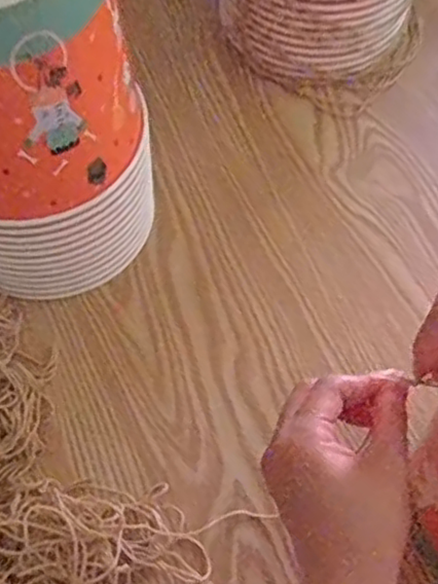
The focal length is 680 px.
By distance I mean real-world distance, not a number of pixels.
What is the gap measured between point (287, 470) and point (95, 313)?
0.22 meters

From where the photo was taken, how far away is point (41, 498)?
39.2 cm

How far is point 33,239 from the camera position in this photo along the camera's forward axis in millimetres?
492

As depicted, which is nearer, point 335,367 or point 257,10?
point 335,367

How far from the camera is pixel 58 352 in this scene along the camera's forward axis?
472 millimetres

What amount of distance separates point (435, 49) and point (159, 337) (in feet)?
1.18

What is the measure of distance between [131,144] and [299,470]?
239 millimetres

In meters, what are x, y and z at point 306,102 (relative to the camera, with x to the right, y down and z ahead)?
(0.072, -0.156, 0.610)

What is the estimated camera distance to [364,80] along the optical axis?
62.0 centimetres

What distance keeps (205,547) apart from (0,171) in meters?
0.26

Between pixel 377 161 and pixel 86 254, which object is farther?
pixel 377 161

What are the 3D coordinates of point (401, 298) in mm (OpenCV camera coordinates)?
(131, 7, 508)

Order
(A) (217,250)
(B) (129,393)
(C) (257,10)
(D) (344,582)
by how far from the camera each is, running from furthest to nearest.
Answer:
(C) (257,10), (A) (217,250), (B) (129,393), (D) (344,582)

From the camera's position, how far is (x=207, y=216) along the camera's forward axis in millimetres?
547

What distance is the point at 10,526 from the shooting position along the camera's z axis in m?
0.38

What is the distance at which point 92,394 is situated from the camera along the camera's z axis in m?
0.46

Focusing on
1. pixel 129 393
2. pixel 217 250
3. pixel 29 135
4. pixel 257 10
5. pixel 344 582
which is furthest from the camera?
pixel 257 10

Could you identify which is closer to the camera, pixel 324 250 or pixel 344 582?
pixel 344 582

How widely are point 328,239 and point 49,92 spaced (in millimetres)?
249

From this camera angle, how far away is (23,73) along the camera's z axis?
35.6 centimetres

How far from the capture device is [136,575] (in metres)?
0.39

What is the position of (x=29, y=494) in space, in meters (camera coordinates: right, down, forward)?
(-0.116, 0.123, 0.396)

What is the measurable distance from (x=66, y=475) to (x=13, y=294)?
0.14 meters
